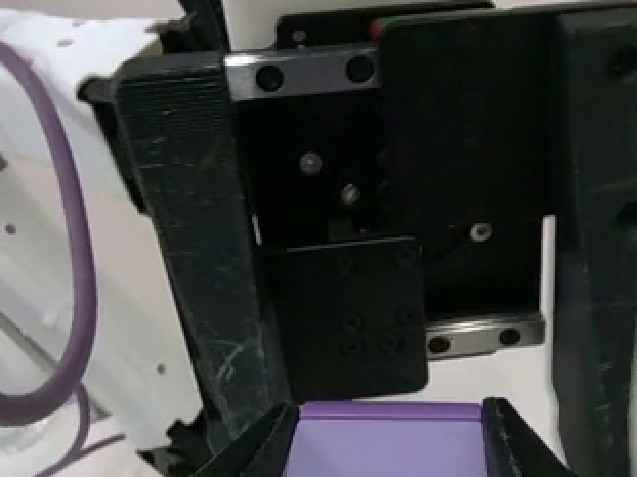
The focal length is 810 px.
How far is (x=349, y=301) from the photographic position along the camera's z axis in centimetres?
20.2

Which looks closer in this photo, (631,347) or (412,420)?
(412,420)

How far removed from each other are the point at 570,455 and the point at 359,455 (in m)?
0.07

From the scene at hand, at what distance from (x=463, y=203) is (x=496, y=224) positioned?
0.01 meters

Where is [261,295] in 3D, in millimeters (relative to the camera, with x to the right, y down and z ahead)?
(-12, 12, 173)

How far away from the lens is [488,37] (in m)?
0.17

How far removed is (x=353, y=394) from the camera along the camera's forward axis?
0.704 feet

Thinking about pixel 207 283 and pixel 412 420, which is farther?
pixel 207 283

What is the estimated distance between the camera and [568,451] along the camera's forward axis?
0.17 m

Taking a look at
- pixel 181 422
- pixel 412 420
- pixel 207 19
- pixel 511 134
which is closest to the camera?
pixel 412 420

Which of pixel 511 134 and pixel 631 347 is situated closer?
pixel 631 347

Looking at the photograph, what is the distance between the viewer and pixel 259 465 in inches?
4.25

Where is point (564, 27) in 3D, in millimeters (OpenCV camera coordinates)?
(50, -43, 163)

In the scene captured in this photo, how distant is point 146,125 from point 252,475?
85 millimetres

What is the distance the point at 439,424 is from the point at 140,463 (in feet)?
2.31

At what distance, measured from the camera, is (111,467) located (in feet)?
2.65

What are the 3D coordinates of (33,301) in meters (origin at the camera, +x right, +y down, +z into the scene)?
(-0.163, 0.038, 0.489)

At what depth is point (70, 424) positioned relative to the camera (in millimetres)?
919

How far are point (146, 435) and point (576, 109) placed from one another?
0.42 metres

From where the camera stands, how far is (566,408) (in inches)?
6.79

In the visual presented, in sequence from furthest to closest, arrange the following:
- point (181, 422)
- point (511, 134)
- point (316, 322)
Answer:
point (181, 422), point (316, 322), point (511, 134)

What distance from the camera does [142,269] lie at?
856mm

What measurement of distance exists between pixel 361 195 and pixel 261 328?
0.04m
